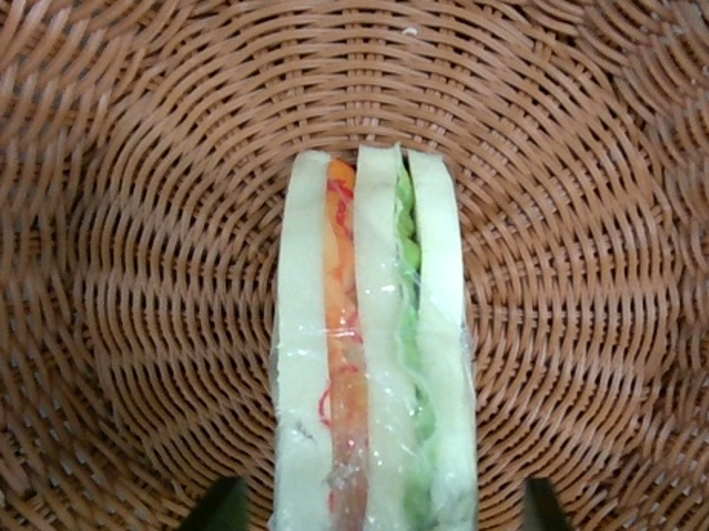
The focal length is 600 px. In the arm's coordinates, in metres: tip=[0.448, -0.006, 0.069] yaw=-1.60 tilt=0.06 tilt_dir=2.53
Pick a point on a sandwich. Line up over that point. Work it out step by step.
Sandwich: pixel (373, 438)
Going straight down, the gripper lands at: (388, 497)
Error right in the image: about 0.000 m
Error up in the image: about 0.029 m
Image right, in the arm's axes = (cos(yaw), sin(yaw)) = (cos(-1.60), sin(-1.60)) = (-0.029, -1.000)
Image up, in the arm's axes = (-sin(yaw), cos(yaw)) = (1.000, -0.029)
Move = error right * image right + error up * image up = 0.000 * (-0.029, -1.000) + 0.029 * (1.000, -0.029) = (0.029, -0.001) m
Target = tip + move = (0.448, -0.006) + (0.029, -0.001) = (0.477, -0.007) m
Length of the move = sqrt(0.029^2 + (-0.001)^2) = 0.029 m
Lined up before the move (within 0.02 m)? 0.029 >= 0.02, so no
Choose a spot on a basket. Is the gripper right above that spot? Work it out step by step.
Basket: pixel (674, 238)
Going straight down, the gripper lands at: (388, 497)
Error right in the image: about 0.094 m
Error up in the image: about 0.065 m
Image right, in the arm's axes = (cos(yaw), sin(yaw)) = (cos(-1.60), sin(-1.60)) = (-0.029, -1.000)
Image up, in the arm's axes = (-sin(yaw), cos(yaw)) = (1.000, -0.029)
Move = error right * image right + error up * image up = 0.094 * (-0.029, -1.000) + 0.065 * (1.000, -0.029) = (0.062, -0.096) m
Target = tip + move = (0.448, -0.006) + (0.062, -0.096) = (0.510, -0.102) m
Length of the move = sqrt(0.062^2 + (-0.096)^2) = 0.114 m
Lined up (within 0.02 m)? 0.114 >= 0.02, so no
